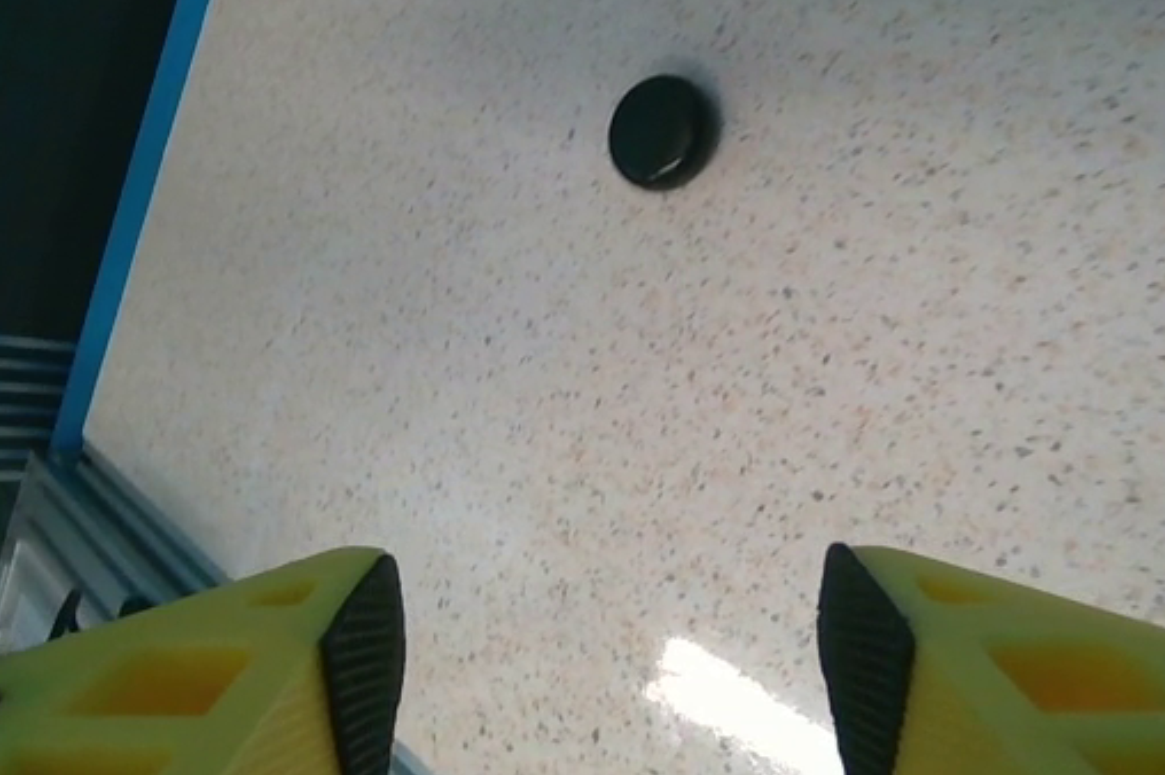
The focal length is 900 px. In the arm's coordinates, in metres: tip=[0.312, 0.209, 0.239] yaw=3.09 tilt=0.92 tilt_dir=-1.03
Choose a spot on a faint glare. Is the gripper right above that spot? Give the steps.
Faint glare: at (698, 684)
Spot straight below the gripper: (1059, 522)
Offset right in the picture ≈ -0.131 m
Offset up in the picture ≈ -0.059 m
Picture right, in the arm's axes = (cos(yaw), sin(yaw)) = (cos(3.09), sin(3.09)) = (-0.999, 0.052)
Picture up, in the arm's axes = (-sin(yaw), cos(yaw)) = (-0.052, -0.999)
Move = offset right × picture right + offset up × picture up = -0.131 × (-0.999, 0.052) + (-0.059) × (-0.052, -0.999) = (0.134, 0.052) m
Target = tip + move = (0.312, 0.209) + (0.134, 0.052) = (0.446, 0.261) m
Distance to move = √(0.134² + 0.052²) = 0.144 m
Lined up (within 0.02 m)? 0.144 ≥ 0.02, so no
